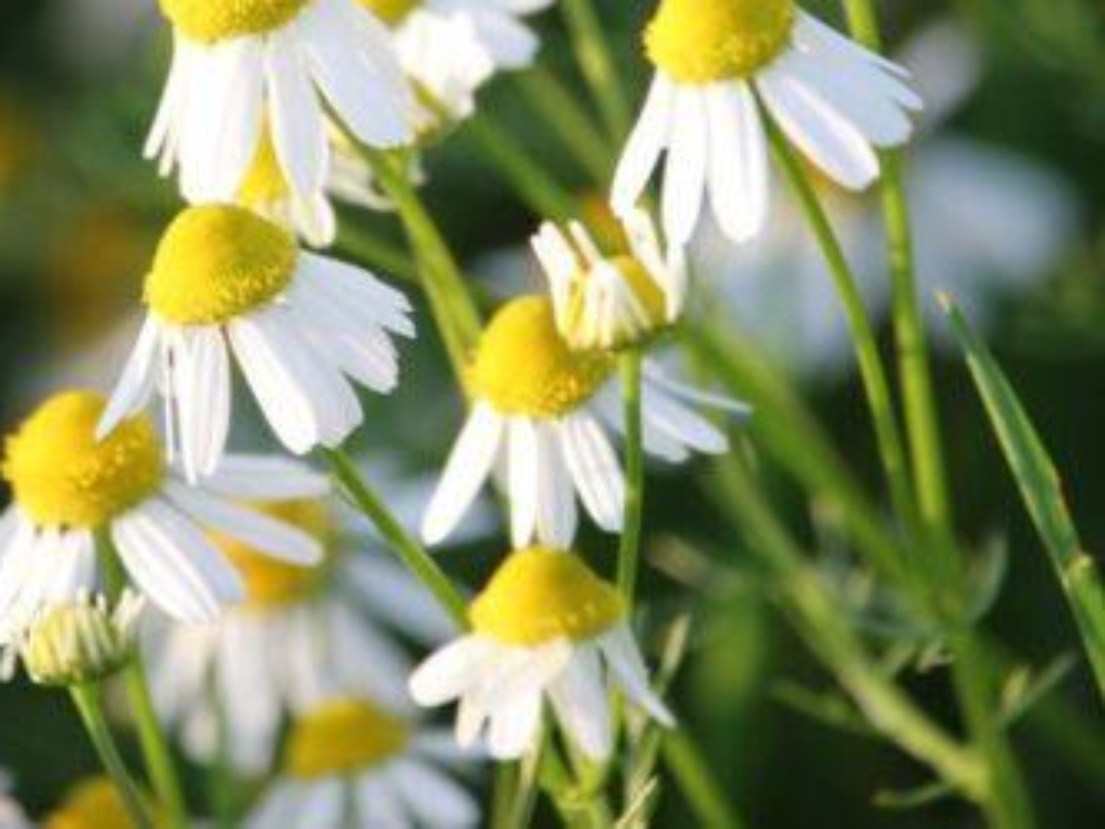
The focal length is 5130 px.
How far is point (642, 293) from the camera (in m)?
0.21
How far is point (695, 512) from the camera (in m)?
0.33
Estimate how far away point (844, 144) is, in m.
0.21
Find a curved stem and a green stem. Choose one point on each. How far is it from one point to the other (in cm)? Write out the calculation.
Curved stem: at (857, 333), depth ≈ 21.0 cm
Green stem: at (900, 260), depth ≈ 21.7 cm
Gap in the image plane ≈ 0.4 cm
Depth gap = 21.7 - 21.0 = 0.7 cm
Total distance = sqrt(gap in the image plane^2 + depth gap^2) = sqrt(0.4^2 + 0.7^2) = 0.8 cm
